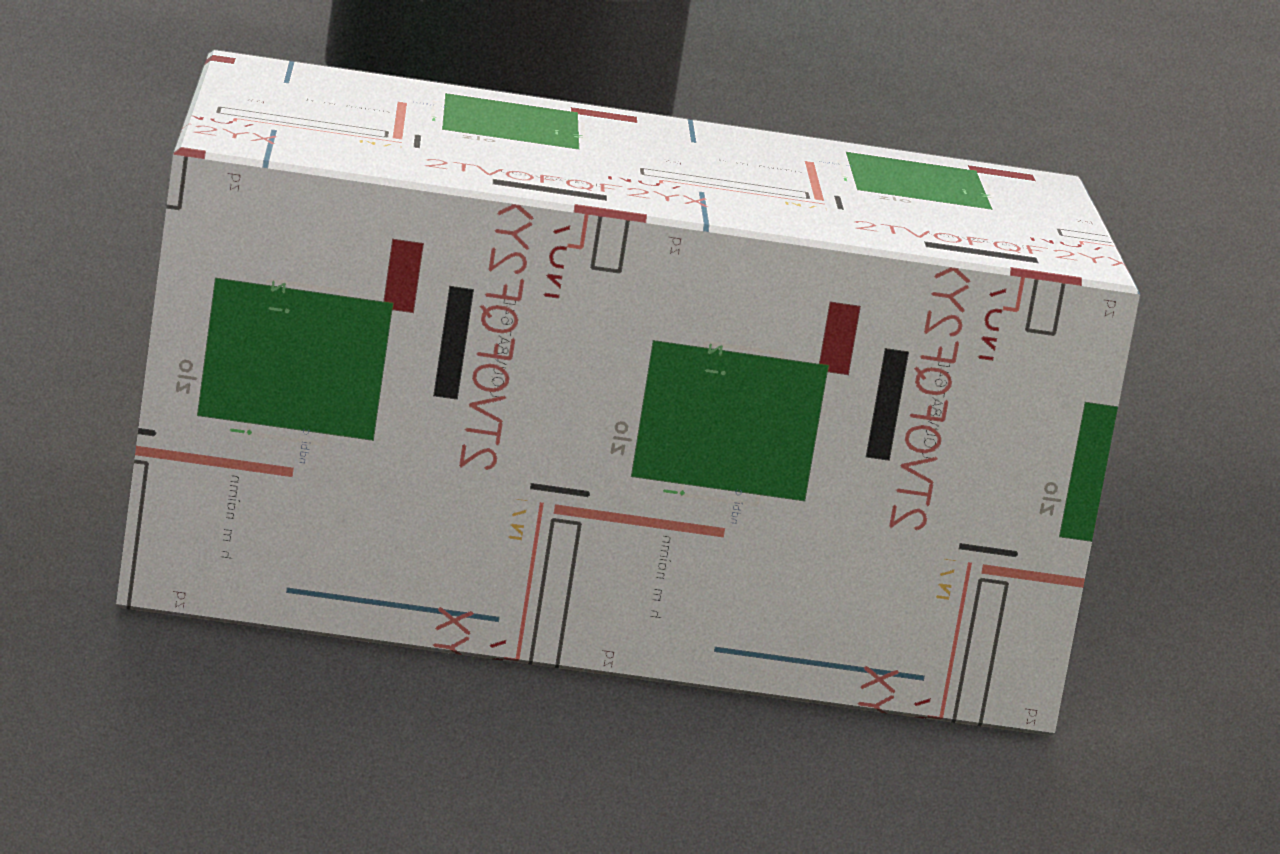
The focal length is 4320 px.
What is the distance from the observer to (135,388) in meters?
0.673

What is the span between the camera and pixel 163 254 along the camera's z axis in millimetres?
562

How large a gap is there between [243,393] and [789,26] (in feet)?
1.598

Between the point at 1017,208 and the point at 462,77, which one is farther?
the point at 462,77

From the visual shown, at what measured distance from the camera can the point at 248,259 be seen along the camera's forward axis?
0.562 m

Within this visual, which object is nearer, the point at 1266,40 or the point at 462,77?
the point at 462,77

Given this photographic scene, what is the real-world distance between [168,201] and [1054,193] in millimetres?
131

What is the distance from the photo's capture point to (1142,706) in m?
0.603

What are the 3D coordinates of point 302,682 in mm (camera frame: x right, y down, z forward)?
(-44, 33, 561)

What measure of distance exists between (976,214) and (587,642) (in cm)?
8.0

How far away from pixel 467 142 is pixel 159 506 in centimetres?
6.5

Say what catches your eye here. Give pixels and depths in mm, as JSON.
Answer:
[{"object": "box", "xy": [625, 394], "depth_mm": 569}]

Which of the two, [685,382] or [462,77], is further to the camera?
[462,77]

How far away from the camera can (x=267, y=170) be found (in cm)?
55.9

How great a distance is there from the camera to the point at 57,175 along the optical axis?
79.3 centimetres

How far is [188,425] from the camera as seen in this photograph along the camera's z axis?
56.9cm

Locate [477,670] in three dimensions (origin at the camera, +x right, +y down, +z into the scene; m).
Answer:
(-0.022, 0.032, 0.575)

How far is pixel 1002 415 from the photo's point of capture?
571mm
